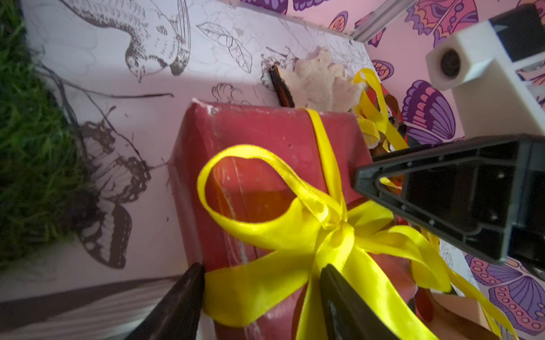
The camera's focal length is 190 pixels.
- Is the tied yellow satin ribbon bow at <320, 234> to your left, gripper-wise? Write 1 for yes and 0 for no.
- 0
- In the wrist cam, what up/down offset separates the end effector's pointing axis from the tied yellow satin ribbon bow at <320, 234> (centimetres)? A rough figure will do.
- up 2 cm
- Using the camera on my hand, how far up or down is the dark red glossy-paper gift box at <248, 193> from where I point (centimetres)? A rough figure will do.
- up 4 cm
